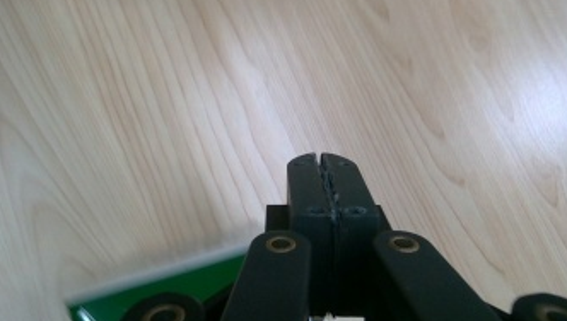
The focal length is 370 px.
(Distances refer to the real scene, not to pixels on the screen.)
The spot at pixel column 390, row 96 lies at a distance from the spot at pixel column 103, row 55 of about 17 cm.
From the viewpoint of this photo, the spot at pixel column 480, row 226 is 24 cm away.
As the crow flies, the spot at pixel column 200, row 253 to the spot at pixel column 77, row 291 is 6 cm.
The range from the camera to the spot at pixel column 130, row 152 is 19 cm.
